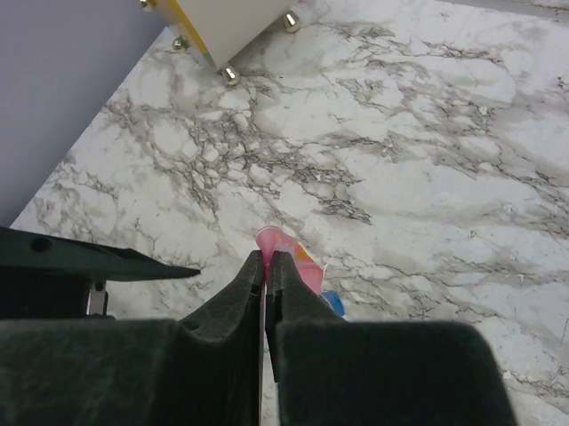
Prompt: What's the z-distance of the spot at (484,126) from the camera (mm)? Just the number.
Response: 394

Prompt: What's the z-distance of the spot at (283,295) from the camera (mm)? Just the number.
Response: 95

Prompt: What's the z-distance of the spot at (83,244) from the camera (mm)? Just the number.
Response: 207

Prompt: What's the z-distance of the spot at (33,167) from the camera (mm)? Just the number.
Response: 640

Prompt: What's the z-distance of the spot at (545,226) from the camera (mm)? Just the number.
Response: 338

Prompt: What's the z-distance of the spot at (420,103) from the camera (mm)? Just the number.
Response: 431

